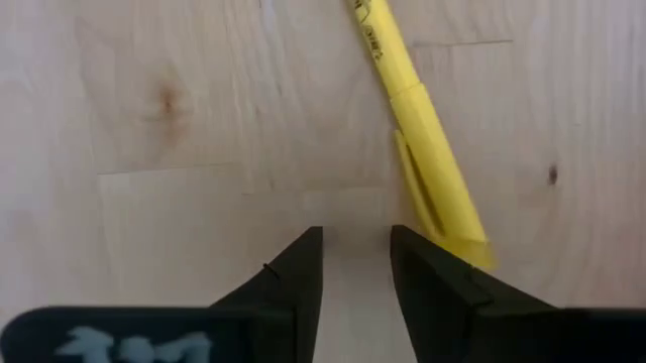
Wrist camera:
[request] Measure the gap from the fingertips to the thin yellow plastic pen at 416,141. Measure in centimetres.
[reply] ~3.7 cm.
